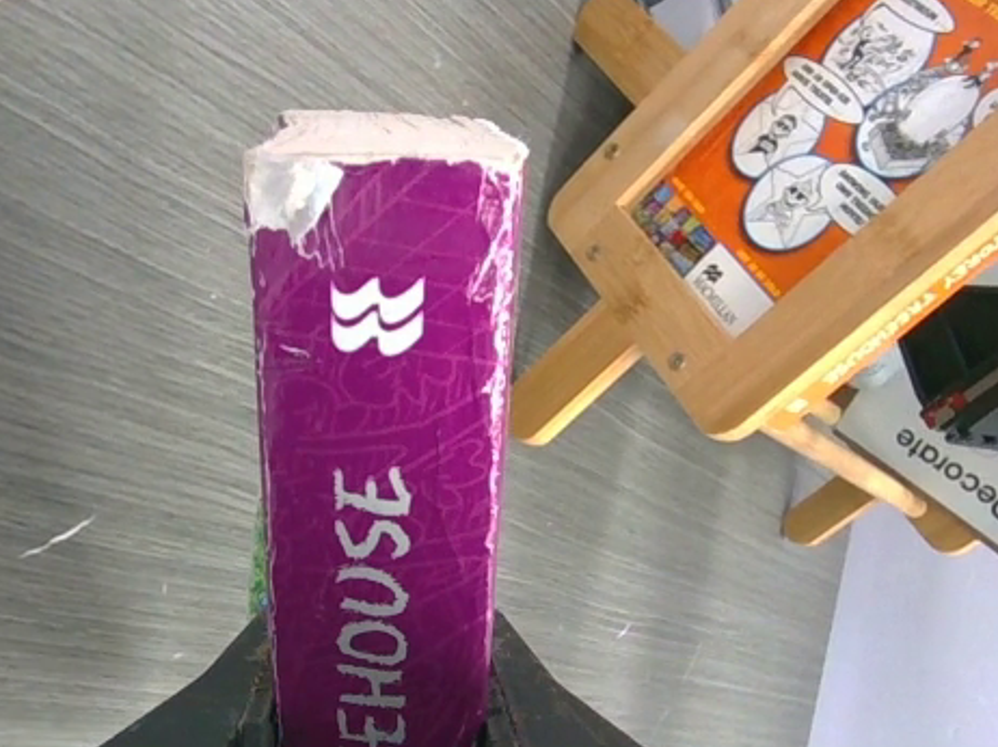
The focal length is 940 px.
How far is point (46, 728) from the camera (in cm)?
28.9
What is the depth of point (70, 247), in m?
0.277
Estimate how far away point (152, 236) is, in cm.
29.6
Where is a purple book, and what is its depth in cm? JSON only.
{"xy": [383, 191], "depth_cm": 7.5}
